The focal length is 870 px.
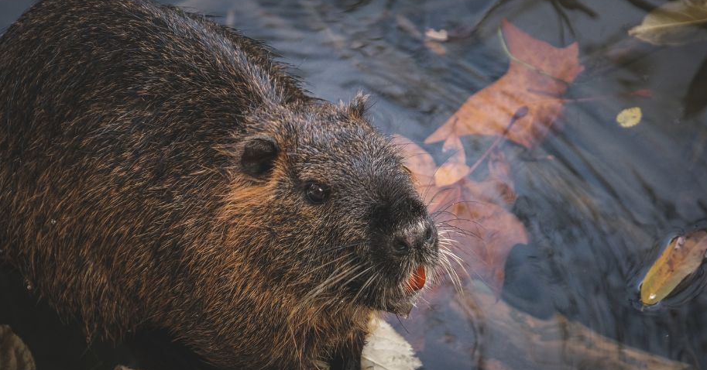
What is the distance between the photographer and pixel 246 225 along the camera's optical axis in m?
3.24

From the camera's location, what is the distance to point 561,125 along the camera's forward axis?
4.65 metres

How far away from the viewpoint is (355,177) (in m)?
3.06

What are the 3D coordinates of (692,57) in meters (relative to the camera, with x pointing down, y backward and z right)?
(-0.71, -5.00, 1.90)

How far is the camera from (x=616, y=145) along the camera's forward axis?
4579mm

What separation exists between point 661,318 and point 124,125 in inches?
98.2

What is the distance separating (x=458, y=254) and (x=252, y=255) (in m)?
1.23

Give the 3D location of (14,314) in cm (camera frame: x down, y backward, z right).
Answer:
(58, -380, -151)

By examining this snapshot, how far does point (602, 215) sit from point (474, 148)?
0.73 m

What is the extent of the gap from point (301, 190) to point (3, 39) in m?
1.56

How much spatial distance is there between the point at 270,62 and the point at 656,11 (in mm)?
2485

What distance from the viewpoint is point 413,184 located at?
3.37 m

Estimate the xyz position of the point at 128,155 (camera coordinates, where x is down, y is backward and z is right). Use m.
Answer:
(-0.12, -3.39, -0.88)

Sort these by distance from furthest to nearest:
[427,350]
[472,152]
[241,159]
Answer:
[472,152], [427,350], [241,159]

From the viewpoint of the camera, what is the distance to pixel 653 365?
12.5ft

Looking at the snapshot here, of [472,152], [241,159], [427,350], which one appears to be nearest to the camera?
[241,159]

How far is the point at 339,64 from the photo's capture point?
193 inches

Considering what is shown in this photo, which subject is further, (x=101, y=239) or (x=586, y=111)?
(x=586, y=111)

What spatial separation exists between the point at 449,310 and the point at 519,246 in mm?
524

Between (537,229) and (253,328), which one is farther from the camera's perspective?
(537,229)

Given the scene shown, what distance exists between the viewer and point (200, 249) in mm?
3370

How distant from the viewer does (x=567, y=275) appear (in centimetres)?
408
